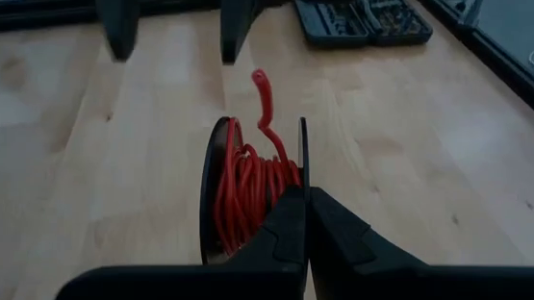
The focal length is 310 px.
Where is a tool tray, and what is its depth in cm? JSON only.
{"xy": [378, 21], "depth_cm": 43.9}
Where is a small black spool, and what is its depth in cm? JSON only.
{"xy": [211, 250], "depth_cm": 10.7}
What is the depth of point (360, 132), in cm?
33.3
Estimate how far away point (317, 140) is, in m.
0.33
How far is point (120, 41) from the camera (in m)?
0.09
